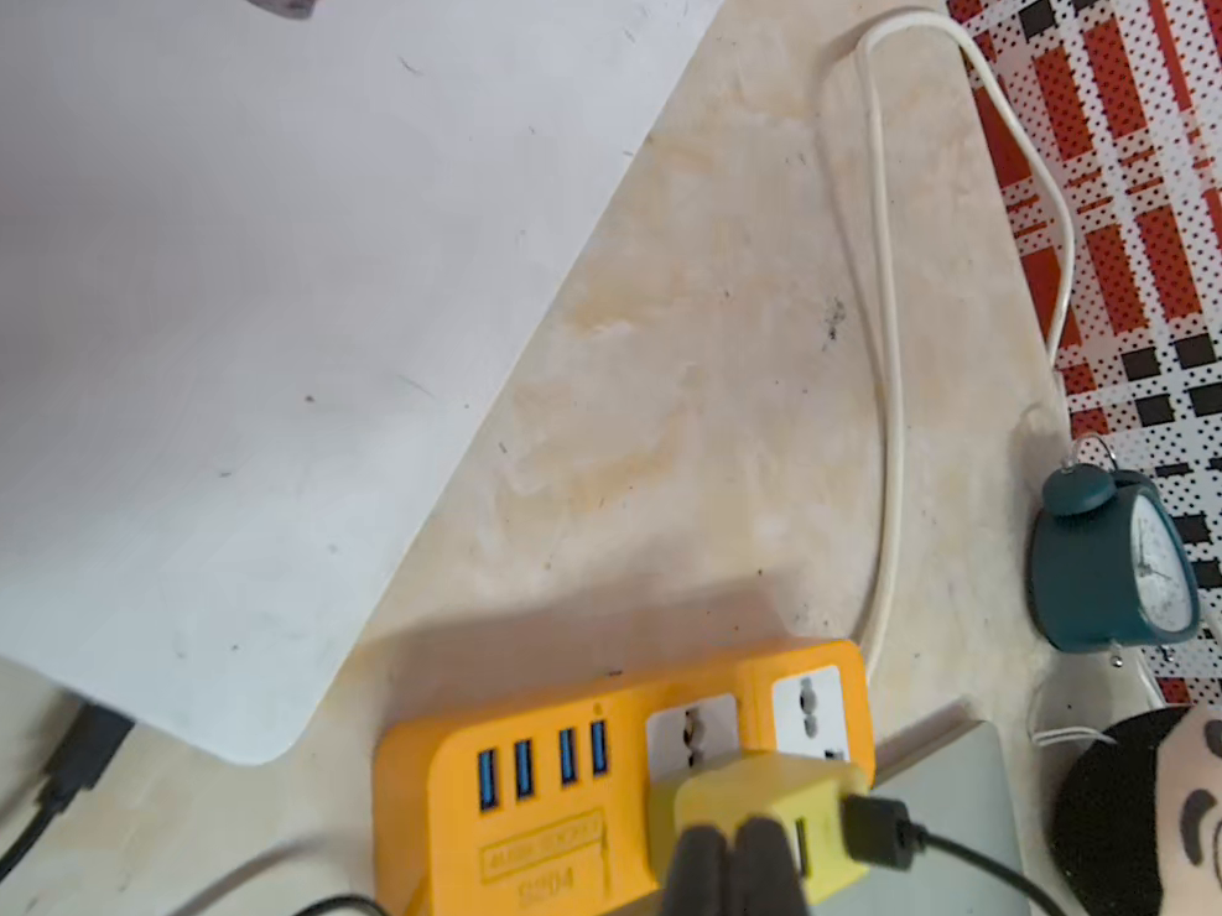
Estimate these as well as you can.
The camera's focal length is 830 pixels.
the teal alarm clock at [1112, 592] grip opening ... 8 cm
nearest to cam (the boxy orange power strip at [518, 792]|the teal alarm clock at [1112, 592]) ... The boxy orange power strip
